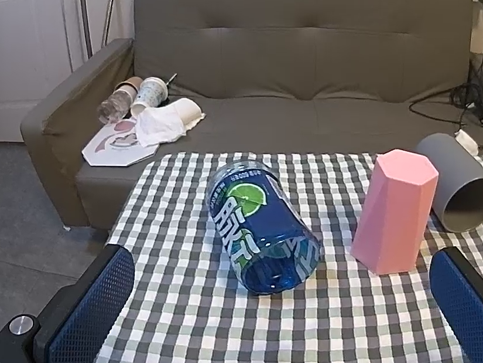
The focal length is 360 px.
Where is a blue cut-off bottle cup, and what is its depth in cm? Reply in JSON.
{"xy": [263, 226], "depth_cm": 25.7}
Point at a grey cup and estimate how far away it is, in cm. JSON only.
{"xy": [457, 183], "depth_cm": 31.2}
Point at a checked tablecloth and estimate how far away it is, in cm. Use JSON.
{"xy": [295, 360], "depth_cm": 22.1}
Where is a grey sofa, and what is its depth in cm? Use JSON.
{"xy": [295, 73], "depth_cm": 113.4}
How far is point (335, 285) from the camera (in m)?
0.28
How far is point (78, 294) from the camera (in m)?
0.07
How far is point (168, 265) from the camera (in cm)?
29.5
